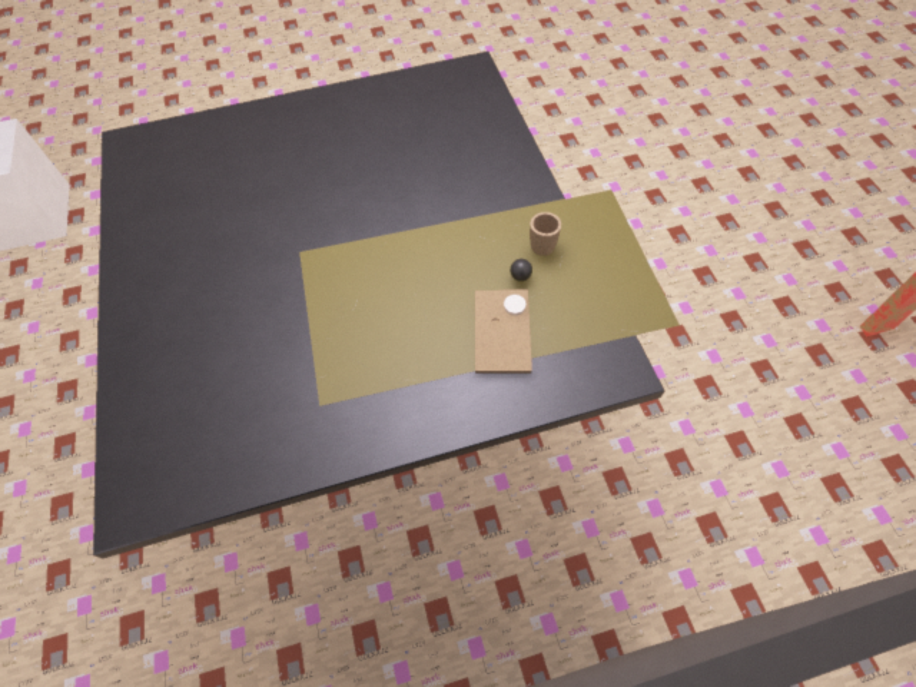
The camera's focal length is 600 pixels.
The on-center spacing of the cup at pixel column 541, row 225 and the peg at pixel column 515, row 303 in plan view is 150 mm.
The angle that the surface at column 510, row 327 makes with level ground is 0 deg.
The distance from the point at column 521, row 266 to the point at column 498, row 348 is 154 mm.
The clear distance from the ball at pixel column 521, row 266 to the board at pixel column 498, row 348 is 17 mm.
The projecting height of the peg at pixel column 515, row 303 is 9 mm.
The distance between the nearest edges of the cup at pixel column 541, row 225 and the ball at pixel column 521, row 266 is 35 mm.
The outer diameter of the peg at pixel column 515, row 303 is 36 mm.
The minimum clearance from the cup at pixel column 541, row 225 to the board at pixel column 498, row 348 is 85 mm.
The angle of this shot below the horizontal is 60 deg.
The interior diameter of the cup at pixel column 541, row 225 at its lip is 45 mm.
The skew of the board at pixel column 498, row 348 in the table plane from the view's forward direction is 4 deg.
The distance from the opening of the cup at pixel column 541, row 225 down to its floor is 55 mm.
